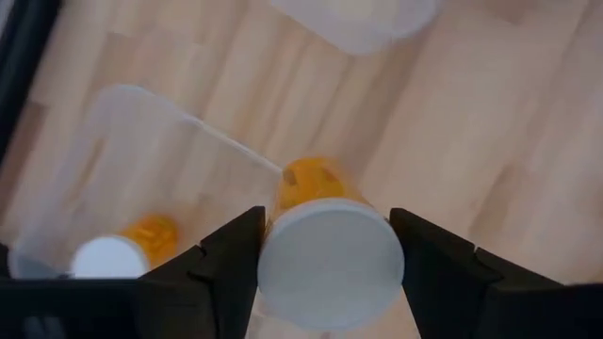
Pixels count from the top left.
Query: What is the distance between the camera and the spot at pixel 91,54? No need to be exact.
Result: The spot at pixel 91,54 lies at roughly 0.23 m from the camera.
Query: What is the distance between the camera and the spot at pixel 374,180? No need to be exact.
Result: The spot at pixel 374,180 lies at roughly 0.26 m from the camera.
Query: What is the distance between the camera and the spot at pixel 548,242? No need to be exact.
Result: The spot at pixel 548,242 lies at roughly 0.28 m from the camera.
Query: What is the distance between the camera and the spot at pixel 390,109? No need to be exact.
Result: The spot at pixel 390,109 lies at roughly 0.25 m from the camera.
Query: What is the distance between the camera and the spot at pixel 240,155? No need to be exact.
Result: The spot at pixel 240,155 lies at roughly 0.25 m from the camera.
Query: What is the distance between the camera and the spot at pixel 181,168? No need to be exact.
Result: The spot at pixel 181,168 lies at roughly 0.24 m from the camera.
